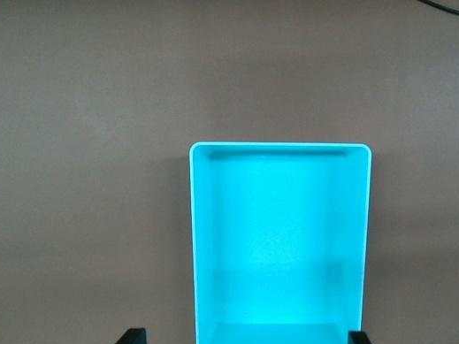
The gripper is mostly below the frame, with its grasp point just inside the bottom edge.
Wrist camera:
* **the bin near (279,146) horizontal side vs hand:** right
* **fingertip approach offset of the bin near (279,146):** 13 in
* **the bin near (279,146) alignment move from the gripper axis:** right: 1 in, then up: 5 in
